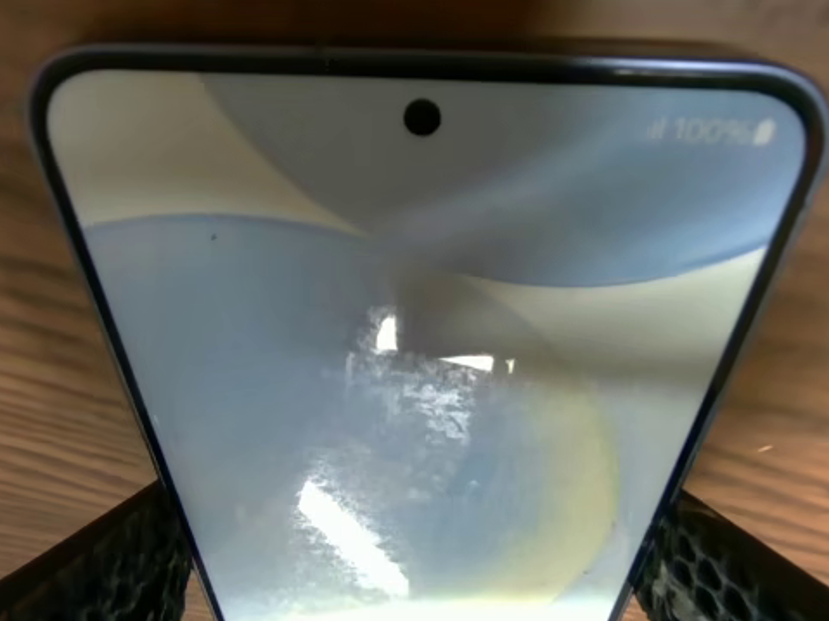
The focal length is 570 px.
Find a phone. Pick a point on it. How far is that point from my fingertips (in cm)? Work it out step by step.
Where the fingertips would meet: at (421, 511), depth ~ 9.5 cm
Phone: at (431, 249), depth ~ 6.2 cm
Ahead = object depth - fingertip depth = 6.2 - 9.5 = -3.3 cm
Right of the fingertips ~ 0.1 cm
Down from the fingertips ~ -4.1 cm
Total distance = sqrt(ahead**2 + right**2 + down**2) = sqrt((-3.3)**2 + 0.1**2 + (-4.1)**2) = 5.3 cm
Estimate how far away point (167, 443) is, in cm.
7.8
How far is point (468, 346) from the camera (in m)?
0.07
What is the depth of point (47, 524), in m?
0.11
